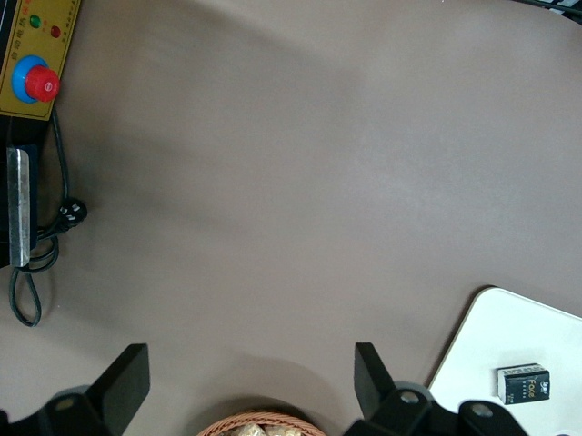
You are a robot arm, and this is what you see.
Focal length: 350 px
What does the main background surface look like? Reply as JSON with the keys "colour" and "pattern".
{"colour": "greyish beige", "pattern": "plain"}
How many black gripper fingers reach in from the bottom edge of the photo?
Two
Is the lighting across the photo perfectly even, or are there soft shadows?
The lighting is uneven, with soft shadows falling across the plain surface.
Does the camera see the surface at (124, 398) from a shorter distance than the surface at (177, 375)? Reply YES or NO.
YES.
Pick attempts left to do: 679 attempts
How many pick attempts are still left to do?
There are 679 pick attempts left to do.
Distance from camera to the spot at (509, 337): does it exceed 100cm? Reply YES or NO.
NO.
